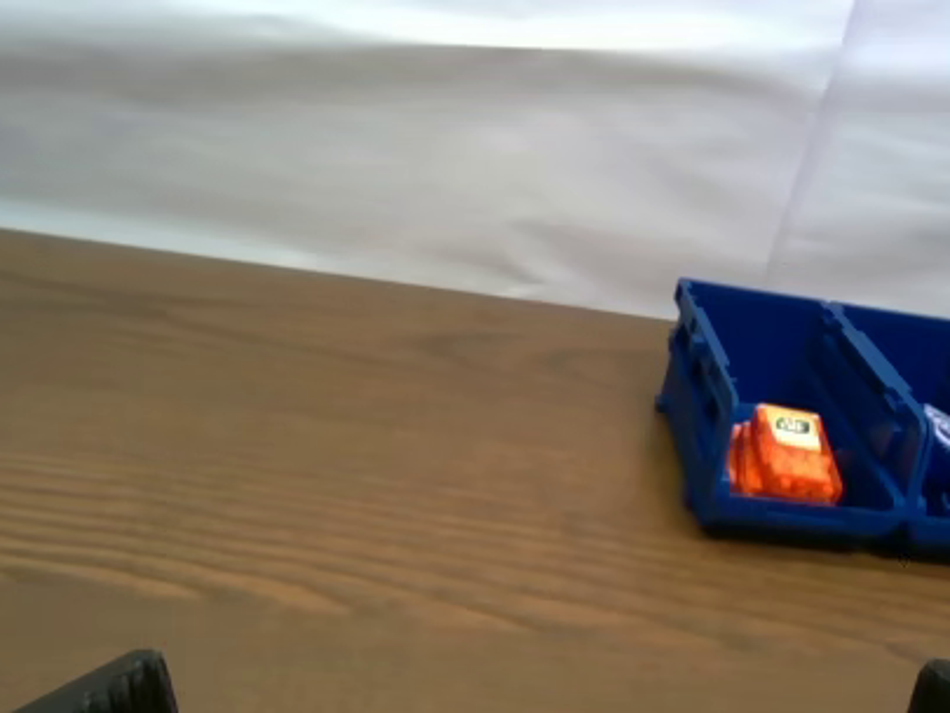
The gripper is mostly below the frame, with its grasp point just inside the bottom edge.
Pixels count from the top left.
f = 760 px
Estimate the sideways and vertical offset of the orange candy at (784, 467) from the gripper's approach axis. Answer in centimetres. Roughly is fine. right: 11, down: 12
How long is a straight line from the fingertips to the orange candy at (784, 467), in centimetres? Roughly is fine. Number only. 32
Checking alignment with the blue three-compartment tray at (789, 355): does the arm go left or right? right
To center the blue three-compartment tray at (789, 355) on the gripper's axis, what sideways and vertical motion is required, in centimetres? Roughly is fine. right: 15, down: 11
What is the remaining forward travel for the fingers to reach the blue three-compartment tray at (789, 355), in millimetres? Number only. 401
